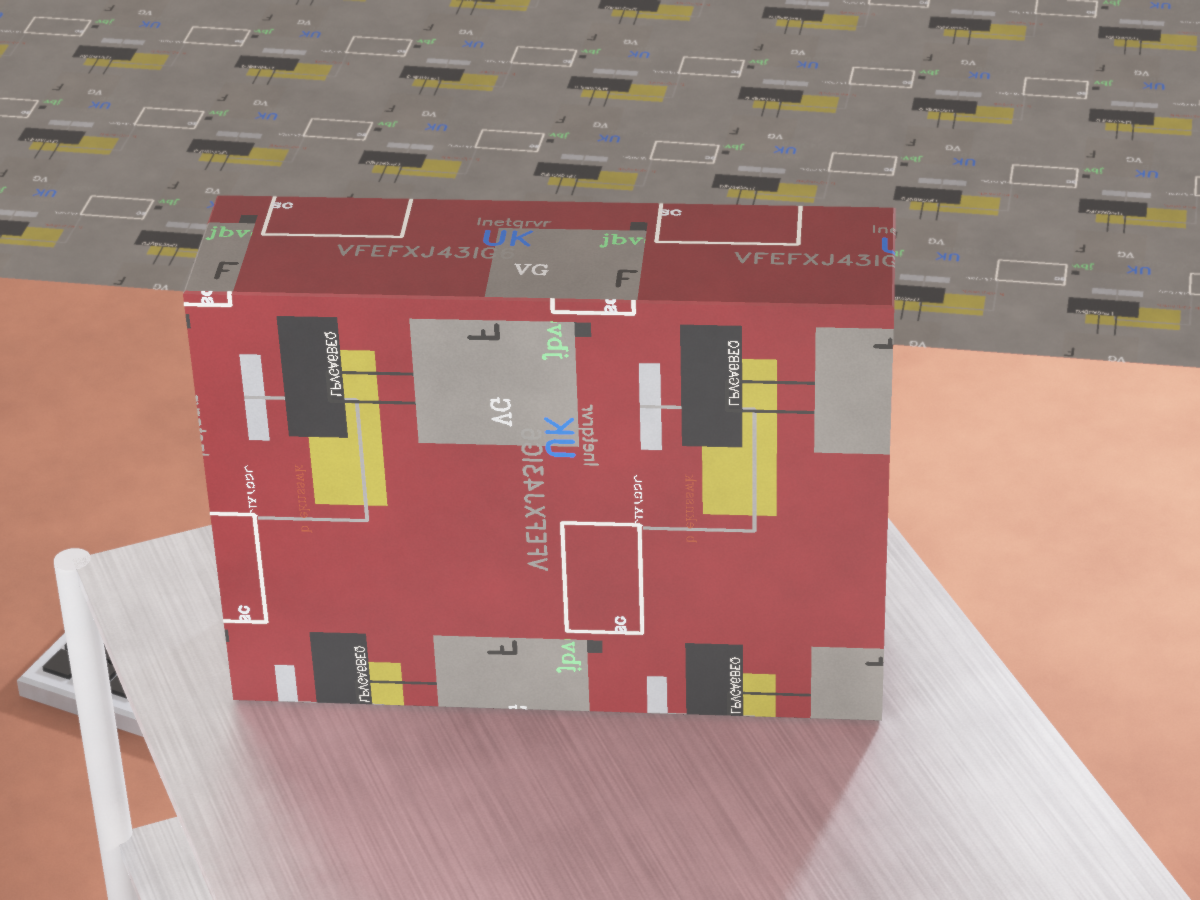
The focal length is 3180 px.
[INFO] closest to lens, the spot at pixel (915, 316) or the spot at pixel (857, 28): spot at pixel (915, 316)
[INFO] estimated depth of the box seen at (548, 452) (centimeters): 106.4
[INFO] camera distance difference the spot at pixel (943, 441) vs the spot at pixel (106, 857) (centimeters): 46.2
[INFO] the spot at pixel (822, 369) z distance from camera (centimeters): 103.6
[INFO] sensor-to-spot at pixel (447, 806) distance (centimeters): 109.0
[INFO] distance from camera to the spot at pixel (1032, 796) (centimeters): 108.6
